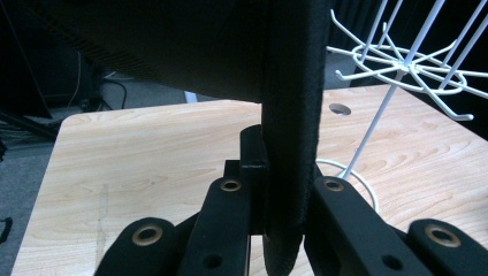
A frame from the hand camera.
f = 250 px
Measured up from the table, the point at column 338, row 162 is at 0.0 centimeters.
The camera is 28.3 centimeters above the table.
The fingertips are 20.8 centimeters off the table.
